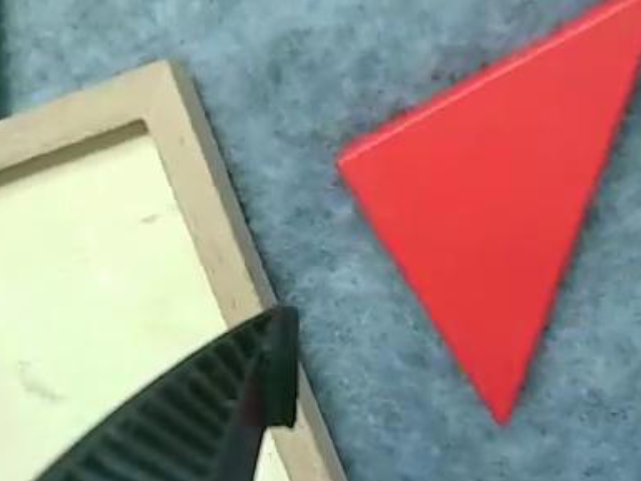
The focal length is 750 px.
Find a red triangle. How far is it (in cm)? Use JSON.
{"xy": [475, 187], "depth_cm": 14.8}
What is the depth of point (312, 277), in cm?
16.7
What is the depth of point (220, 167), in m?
0.160
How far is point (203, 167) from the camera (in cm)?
15.6
